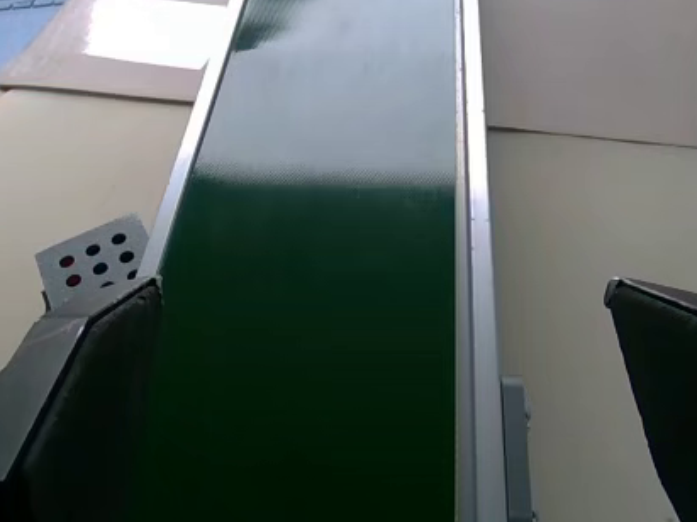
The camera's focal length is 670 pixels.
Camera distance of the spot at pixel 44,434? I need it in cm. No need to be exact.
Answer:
Approx. 6 centimeters
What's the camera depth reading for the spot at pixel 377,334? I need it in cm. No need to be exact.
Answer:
Approx. 17 centimeters
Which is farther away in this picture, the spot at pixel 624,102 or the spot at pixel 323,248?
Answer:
The spot at pixel 624,102
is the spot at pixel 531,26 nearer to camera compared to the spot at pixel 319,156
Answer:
Nope
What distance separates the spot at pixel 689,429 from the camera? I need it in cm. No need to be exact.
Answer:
Approx. 8 centimeters
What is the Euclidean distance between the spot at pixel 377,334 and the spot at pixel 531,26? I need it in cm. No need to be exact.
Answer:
Approx. 24 centimeters
